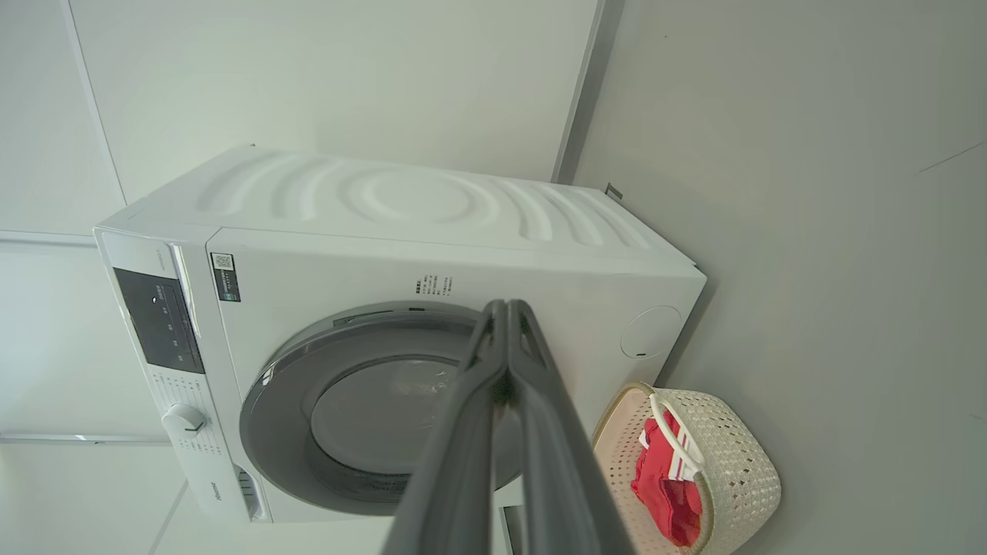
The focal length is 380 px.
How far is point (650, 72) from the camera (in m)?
0.812
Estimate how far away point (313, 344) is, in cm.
45.9
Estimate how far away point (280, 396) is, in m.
0.488
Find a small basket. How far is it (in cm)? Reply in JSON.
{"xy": [738, 482], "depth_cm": 45.0}
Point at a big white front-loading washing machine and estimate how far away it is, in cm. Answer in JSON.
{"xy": [310, 267], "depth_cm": 44.8}
